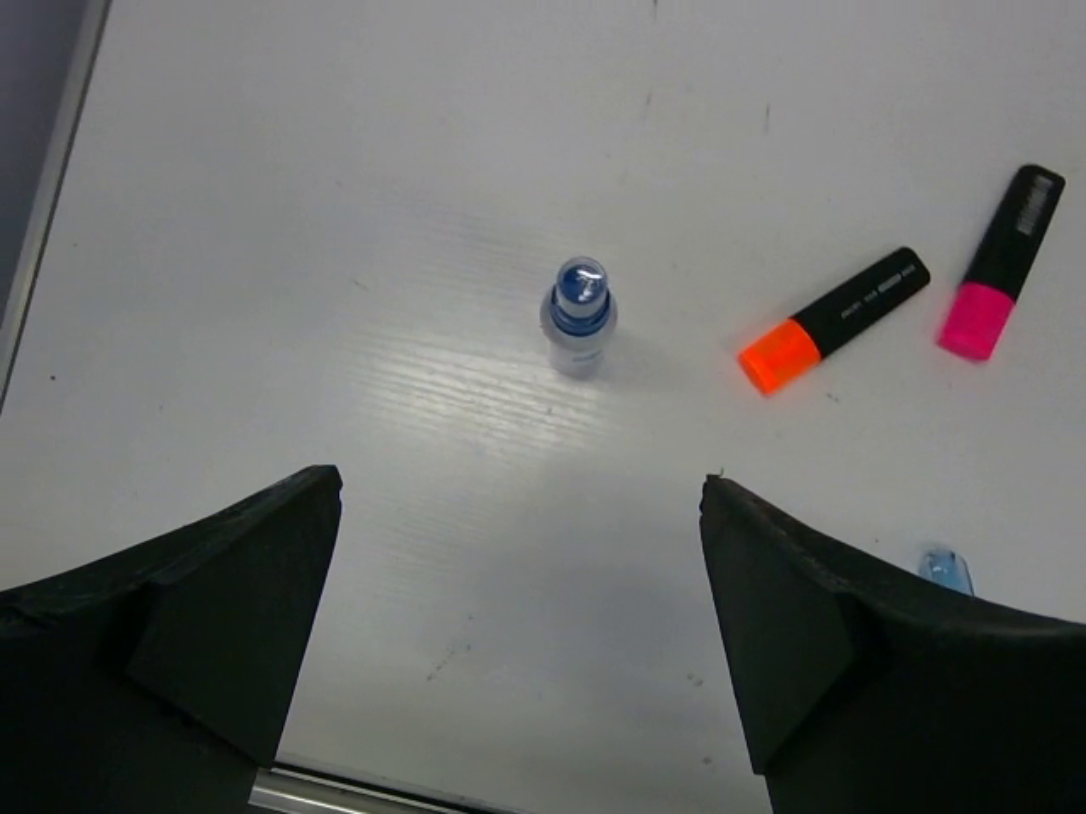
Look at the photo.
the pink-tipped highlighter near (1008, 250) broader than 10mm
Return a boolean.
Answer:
True
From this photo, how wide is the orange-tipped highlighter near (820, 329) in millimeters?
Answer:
25
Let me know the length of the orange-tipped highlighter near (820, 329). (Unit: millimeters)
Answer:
106
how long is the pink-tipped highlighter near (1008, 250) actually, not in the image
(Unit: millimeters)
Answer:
105
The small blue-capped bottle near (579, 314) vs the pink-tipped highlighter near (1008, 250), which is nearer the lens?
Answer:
small blue-capped bottle
